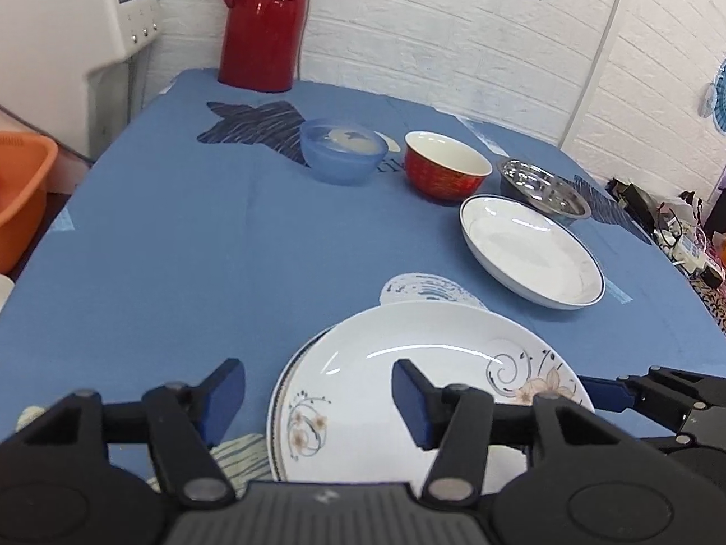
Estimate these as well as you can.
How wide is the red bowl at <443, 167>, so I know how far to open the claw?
0.091 metres.
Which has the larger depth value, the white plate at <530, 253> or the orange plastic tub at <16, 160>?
The orange plastic tub.
